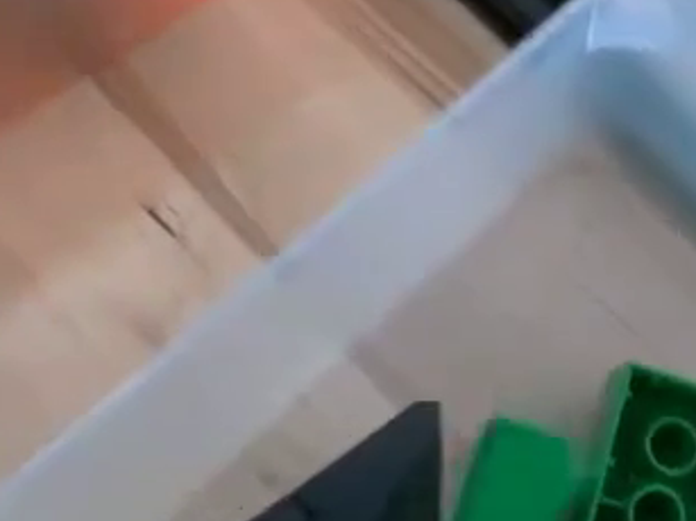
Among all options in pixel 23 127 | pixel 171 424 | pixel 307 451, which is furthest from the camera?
pixel 23 127

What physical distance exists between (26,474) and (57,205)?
4.06 inches

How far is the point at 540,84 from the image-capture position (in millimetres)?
163

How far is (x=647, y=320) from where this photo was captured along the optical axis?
188mm

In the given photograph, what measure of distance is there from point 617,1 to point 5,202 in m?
0.162

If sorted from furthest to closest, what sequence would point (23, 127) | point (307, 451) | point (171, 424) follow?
point (23, 127) → point (307, 451) → point (171, 424)

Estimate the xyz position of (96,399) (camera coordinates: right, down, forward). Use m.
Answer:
(-0.060, 0.035, 0.195)

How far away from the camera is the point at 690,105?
0.167 meters

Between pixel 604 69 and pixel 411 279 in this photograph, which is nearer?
pixel 604 69

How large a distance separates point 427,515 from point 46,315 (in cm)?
14.1

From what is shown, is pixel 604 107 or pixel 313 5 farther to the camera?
pixel 313 5

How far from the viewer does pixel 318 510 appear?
0.239 ft

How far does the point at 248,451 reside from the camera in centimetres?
18.8

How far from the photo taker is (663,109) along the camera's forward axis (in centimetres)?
17.5

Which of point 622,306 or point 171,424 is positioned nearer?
point 171,424

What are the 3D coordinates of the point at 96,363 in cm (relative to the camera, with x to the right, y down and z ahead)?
(-6.1, 2.6, 19.8)

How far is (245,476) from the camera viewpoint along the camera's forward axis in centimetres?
18.6

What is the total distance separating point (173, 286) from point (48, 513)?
0.239ft

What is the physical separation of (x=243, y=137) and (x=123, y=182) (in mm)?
33

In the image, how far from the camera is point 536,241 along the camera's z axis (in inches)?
7.77

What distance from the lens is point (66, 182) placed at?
214 mm

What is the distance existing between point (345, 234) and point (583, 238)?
0.082 m

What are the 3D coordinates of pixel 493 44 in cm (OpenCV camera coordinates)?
(4.4, -6.5, 21.9)
